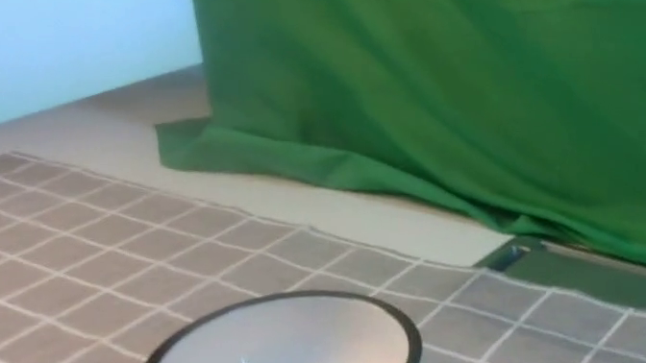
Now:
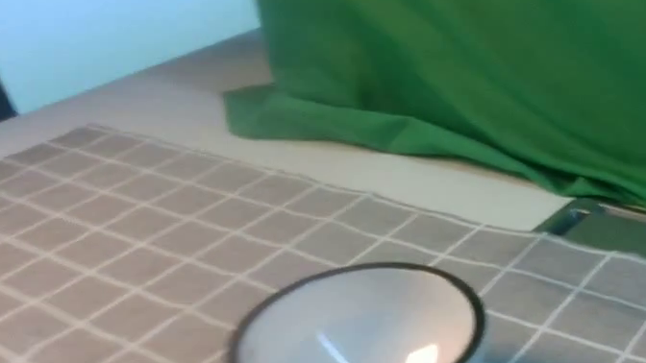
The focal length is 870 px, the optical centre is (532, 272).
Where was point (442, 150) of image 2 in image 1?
[382, 185]
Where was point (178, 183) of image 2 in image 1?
[102, 214]
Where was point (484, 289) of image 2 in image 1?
[421, 322]
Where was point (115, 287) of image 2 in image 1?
[26, 317]
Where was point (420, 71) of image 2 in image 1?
[361, 105]
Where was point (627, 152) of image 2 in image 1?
[569, 189]
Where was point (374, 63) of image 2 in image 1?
[314, 97]
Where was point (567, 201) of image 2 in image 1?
[508, 238]
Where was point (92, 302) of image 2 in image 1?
out of view
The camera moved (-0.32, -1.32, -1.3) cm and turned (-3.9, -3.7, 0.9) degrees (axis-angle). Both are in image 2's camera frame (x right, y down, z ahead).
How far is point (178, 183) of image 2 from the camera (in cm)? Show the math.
Same point in image 1: (102, 214)
Lens distortion: small
Without the rotation = (102, 214) rotated by (3.9, 3.7, -0.9) degrees = (166, 163)
Disparity in y = 163 - 183 = -20 px
Pixels from centre = 163 - 272 = -109 px
Depth = (focal length * move down - pixels from centre * move ahead) / disparity = (870 * (-1.32) - (-109) * (-1.3)) / (-20) = (-1148.4 - 141.7) / (-20) = -1290.1 / (-20) = 64.5 cm
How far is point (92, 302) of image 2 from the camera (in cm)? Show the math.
Same point in image 1: out of view, so can't triangulate
Depth by eye ≈ 51.7 cm
